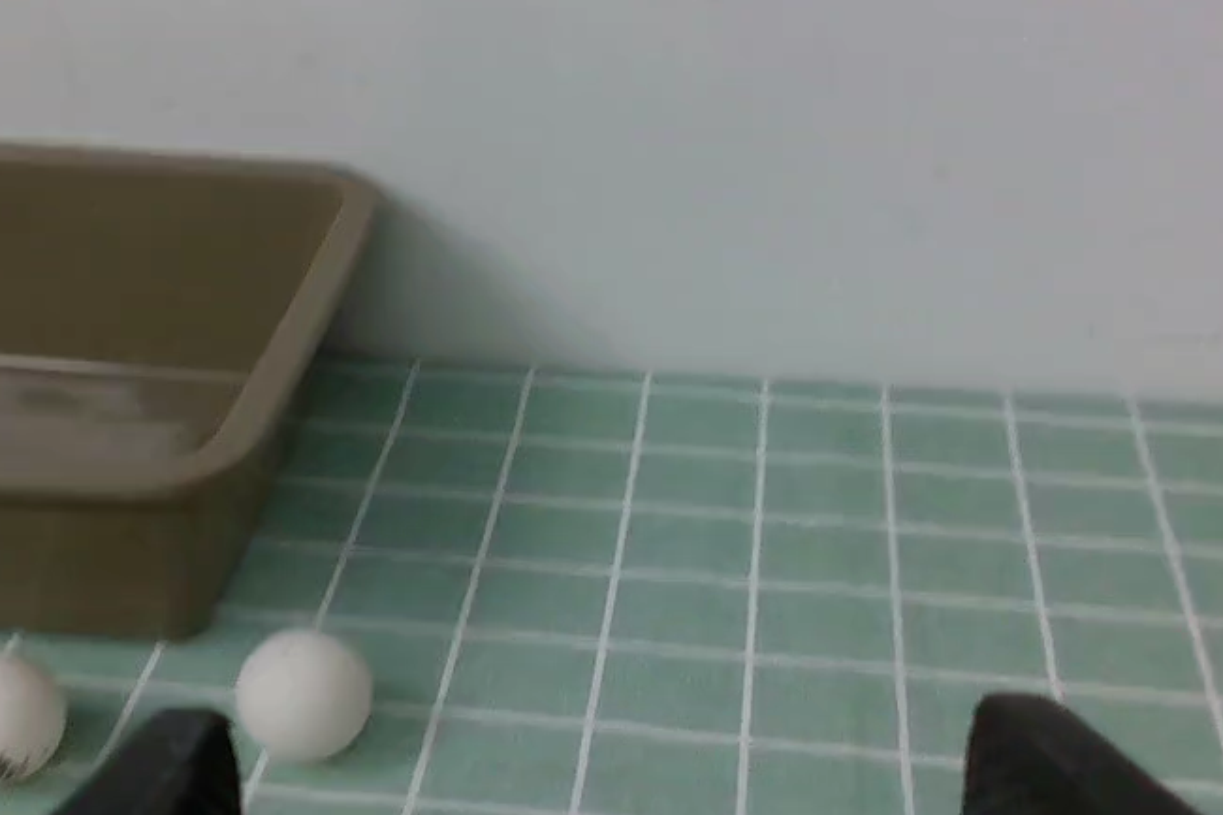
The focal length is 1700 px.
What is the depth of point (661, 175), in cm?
65.5
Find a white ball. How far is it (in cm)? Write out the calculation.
Location: (307, 676)
Opposite edges: (256, 648), (351, 742)
Span in pixels = √((351 - 256)² + (742 - 648)²) = 134 px
True span ≈ 3.9 cm
Depth = focal length × true span / span in pixels = 1700 × 3.9 / 134 = 49.5 cm
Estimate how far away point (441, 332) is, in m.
0.713
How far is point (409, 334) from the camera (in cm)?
71.5
